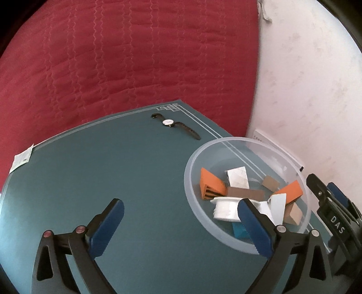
Prompt: What's farther from the viewpoint: the wristwatch at (168, 122) or the teal mat at (102, 163)?
Response: the wristwatch

Prompt: Length of the straight line joining the surface at (232, 137) and the surface at (176, 204)? Report lengths in millimetres.
Response: roughly 174 mm

Prompt: Need depth of the red quilted bed cover at (113, 56) from the camera. Report lengths in millimetres.
Response: roughly 329 mm

Prompt: Which is further into the scene, the surface at (232, 81) or the surface at (259, 245)?
Response: the surface at (232, 81)

Prompt: What is the depth value of the surface at (157, 192)? Report lengths in millimetres.
Response: roughly 213 mm

